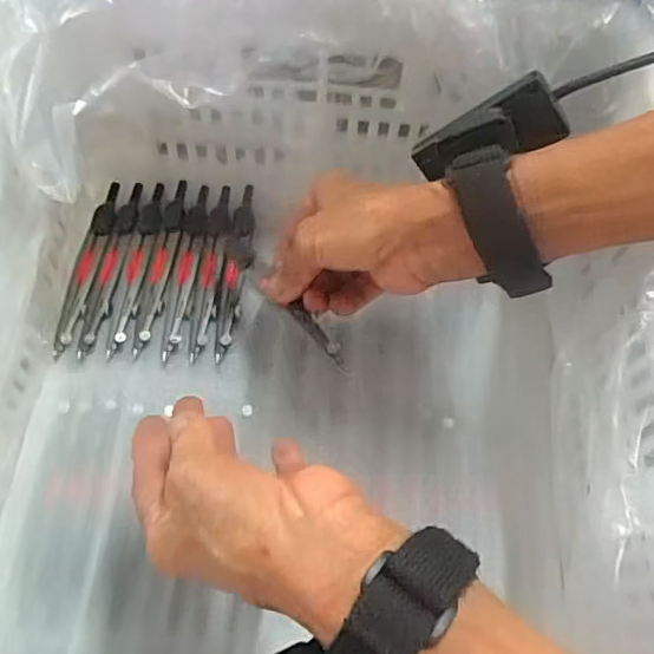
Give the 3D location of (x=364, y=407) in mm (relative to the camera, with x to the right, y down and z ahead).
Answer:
(23, 50, 407)

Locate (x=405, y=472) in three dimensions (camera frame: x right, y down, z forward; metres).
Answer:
(0.046, 0.086, 0.391)

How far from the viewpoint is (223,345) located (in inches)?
16.01

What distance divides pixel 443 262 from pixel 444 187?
3.5 cm

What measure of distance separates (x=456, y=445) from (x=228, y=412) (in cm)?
13.8

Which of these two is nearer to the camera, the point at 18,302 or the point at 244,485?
the point at 244,485

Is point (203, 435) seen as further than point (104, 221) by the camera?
No

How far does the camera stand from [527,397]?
39.6 centimetres

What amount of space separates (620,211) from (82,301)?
1.024 feet

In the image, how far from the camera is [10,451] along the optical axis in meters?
0.35

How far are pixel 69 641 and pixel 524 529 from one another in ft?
0.81

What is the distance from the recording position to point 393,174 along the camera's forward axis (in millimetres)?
432

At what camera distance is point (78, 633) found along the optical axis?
13.60 inches

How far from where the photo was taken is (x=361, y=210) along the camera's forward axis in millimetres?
308

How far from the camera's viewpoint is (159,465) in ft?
0.95

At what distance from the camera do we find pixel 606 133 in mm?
266

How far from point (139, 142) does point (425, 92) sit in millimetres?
186

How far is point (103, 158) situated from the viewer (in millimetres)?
438

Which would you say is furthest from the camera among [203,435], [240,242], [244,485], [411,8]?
[240,242]

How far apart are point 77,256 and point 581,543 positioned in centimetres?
34.7

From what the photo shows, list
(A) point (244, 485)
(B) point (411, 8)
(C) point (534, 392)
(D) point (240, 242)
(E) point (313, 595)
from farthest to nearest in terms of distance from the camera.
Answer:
(D) point (240, 242), (C) point (534, 392), (B) point (411, 8), (A) point (244, 485), (E) point (313, 595)

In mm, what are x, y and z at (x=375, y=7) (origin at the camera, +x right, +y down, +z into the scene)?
(24, -157, 327)

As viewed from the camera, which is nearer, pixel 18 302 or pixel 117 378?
pixel 18 302
